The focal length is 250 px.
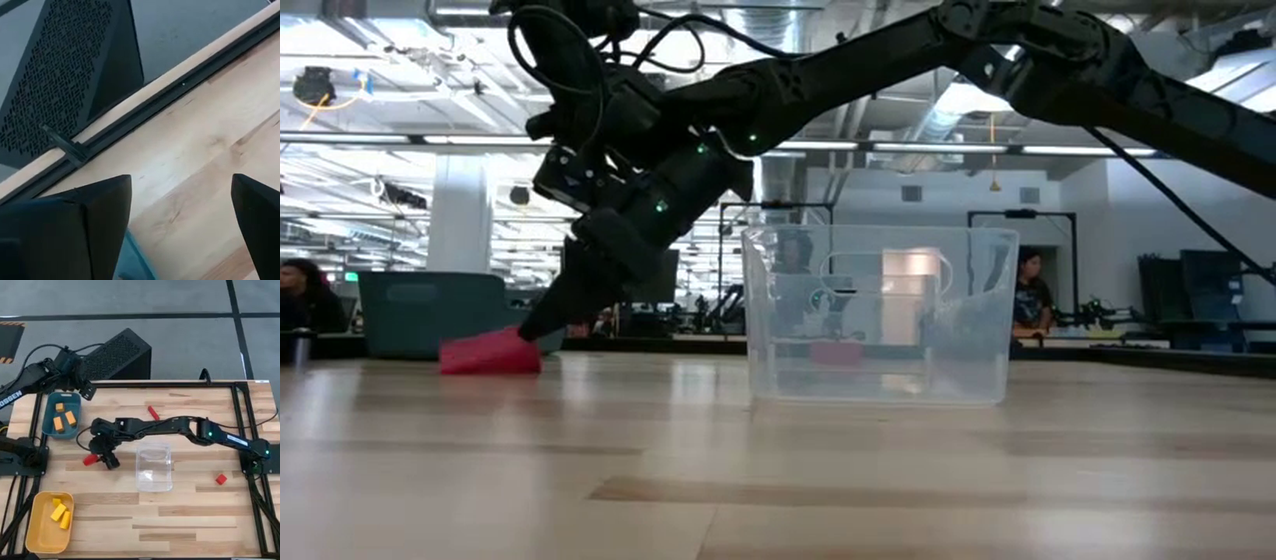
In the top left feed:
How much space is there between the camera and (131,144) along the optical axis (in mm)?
341

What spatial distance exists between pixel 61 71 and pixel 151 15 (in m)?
0.941

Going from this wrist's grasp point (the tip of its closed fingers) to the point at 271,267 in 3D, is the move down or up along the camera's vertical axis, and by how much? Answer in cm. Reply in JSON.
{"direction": "down", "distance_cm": 1.8}

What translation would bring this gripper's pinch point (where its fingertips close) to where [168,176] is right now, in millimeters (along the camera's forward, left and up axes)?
(214, -19, -26)

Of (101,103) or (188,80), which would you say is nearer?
(188,80)

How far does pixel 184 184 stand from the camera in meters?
0.317

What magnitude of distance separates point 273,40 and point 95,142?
11.94 inches

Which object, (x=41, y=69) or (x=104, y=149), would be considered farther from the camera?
(x=41, y=69)

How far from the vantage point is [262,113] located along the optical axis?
335 millimetres

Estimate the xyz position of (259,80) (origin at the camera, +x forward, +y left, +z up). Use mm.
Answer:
(349, -171, 85)

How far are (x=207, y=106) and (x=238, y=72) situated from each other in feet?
0.239

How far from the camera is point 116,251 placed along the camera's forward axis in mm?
85

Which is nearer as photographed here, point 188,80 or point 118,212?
point 118,212

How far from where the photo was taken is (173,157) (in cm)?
32.9

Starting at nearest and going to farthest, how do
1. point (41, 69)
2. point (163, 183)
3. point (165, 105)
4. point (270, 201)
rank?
point (270, 201) < point (163, 183) < point (165, 105) < point (41, 69)

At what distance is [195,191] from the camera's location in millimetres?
314

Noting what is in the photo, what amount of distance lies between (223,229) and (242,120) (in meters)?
0.144

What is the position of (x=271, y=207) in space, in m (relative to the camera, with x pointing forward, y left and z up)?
(0.071, -0.039, -0.020)

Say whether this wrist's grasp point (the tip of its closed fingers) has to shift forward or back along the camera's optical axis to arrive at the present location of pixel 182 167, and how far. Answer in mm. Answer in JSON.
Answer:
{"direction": "forward", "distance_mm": 216}

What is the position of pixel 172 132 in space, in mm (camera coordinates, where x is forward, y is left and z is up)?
(340, -44, 11)

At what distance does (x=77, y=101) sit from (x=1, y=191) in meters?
0.372

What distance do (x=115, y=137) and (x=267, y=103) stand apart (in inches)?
8.45

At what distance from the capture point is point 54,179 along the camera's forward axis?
1.077 feet

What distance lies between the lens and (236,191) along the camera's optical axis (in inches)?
3.81

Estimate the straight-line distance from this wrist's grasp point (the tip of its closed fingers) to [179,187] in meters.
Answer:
0.215

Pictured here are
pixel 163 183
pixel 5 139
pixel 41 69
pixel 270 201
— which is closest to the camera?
pixel 270 201

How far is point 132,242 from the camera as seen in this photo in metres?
0.288
